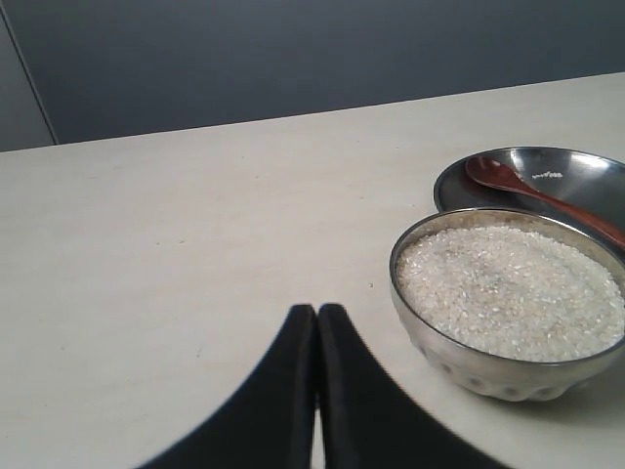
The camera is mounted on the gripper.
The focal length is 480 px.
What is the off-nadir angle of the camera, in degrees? 54
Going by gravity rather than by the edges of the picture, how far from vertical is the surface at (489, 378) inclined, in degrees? 15
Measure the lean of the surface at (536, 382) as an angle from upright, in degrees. 12
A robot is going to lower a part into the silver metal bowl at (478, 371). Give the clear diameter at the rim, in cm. 13.6
